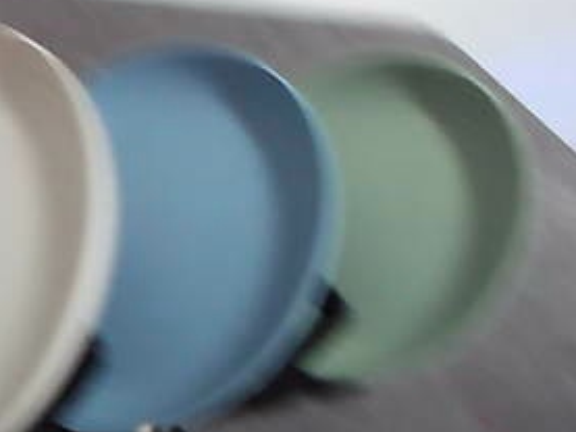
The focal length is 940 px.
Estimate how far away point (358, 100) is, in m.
0.562
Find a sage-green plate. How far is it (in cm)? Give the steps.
Location: (425, 142)
Edge pixels: (414, 55), (414, 366)
Size in the image = 366 - 55 = 311 px
Actual size: about 17.5 cm
Distance = focal length * actual size / size in the image = 940 * 17.5 / 311 = 52.9 cm
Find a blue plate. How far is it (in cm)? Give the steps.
Location: (225, 165)
Edge pixels: (190, 423), (222, 51)
Size in the image = sqrt((222 - 190)^2 + (423 - 51)^2) = 373 px
Actual size: about 17.7 cm
Distance = focal length * actual size / size in the image = 940 * 17.7 / 373 = 44.6 cm
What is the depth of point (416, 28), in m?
1.139
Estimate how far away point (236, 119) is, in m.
0.451
